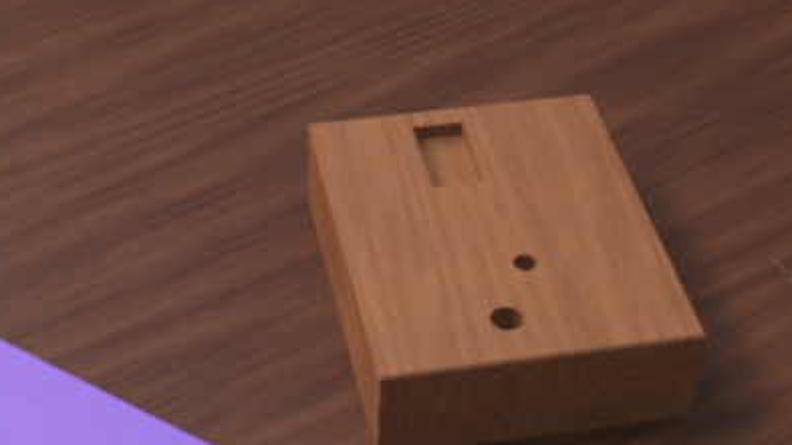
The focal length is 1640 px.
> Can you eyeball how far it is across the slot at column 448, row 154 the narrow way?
1.0 centimeters
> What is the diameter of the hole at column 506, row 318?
0.6 centimeters
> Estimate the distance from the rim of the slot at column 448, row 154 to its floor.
0.3 centimeters
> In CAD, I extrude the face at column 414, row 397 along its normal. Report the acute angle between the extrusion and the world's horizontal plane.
0 deg
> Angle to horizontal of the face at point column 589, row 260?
0 deg
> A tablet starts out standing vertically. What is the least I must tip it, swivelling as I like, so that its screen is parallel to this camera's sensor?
41 deg
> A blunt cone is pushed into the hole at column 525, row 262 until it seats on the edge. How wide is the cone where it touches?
0.4 centimeters
